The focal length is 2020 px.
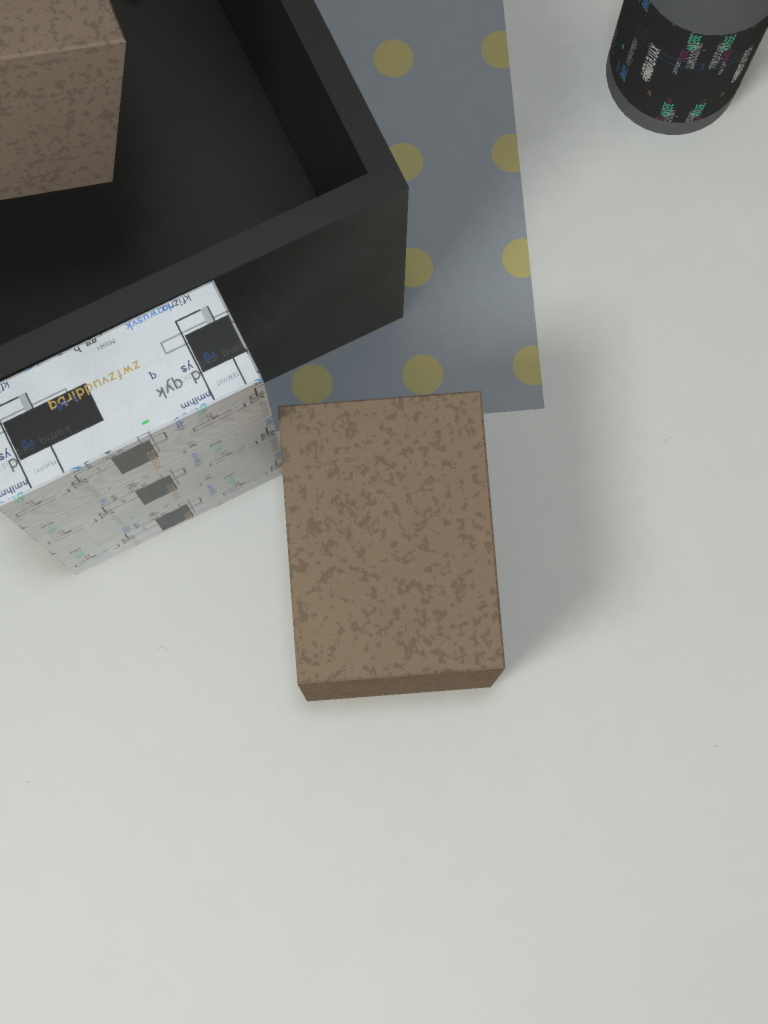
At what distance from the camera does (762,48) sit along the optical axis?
850 millimetres

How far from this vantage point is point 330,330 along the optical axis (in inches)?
31.31

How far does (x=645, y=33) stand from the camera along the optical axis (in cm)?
76.4

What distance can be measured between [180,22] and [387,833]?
1.140 ft

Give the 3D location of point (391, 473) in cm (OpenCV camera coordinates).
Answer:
(0.3, -1.4, 72.3)

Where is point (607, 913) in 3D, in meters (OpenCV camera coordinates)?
(0.088, 0.158, 0.793)

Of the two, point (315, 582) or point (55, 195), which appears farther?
point (55, 195)

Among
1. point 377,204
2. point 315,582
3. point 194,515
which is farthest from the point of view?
point 194,515

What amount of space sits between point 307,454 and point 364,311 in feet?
0.301

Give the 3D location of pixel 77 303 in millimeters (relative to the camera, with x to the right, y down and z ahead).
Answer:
(-126, -86, 828)

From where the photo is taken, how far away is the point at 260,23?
0.751 metres

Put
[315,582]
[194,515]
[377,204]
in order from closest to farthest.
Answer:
[377,204] → [315,582] → [194,515]

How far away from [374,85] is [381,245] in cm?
15.7

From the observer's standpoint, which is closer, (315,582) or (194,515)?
(315,582)

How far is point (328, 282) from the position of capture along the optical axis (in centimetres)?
72.8

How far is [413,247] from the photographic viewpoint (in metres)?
0.835

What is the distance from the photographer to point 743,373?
32.58 inches

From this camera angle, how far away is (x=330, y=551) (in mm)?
718

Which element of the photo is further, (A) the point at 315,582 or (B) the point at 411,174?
(B) the point at 411,174

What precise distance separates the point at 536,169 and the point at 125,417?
267mm

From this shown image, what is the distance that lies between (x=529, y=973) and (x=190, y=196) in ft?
1.126

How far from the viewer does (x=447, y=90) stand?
0.846 m

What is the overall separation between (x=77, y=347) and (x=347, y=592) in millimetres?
135
